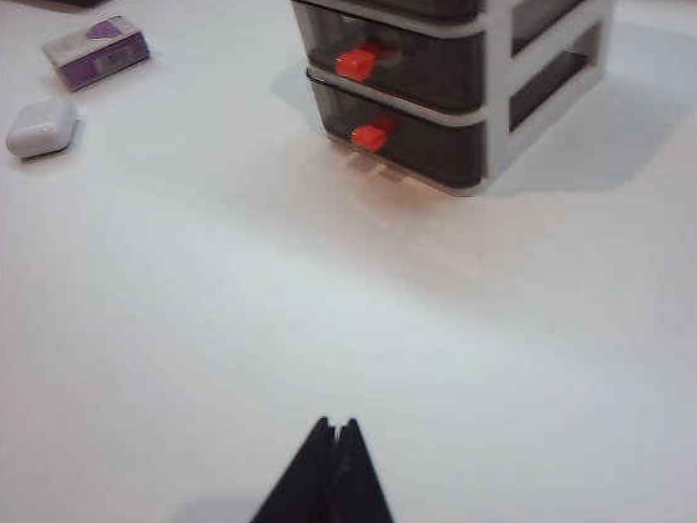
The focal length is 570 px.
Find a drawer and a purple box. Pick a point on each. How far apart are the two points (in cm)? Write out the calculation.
Drawer: pixel (433, 73), depth ~ 27.4 cm
Purple box: pixel (92, 54), depth ~ 48.3 cm
Gap across the image ~ 28.3 cm
Depth gap = 48.3 - 27.4 = 20.9 cm
Total distance = sqrt(gap across the image**2 + depth gap**2) = sqrt(28.3**2 + 20.9**2) = 35.2 cm
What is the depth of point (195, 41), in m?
0.529
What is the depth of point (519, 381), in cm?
24.1
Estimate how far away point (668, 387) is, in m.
0.230
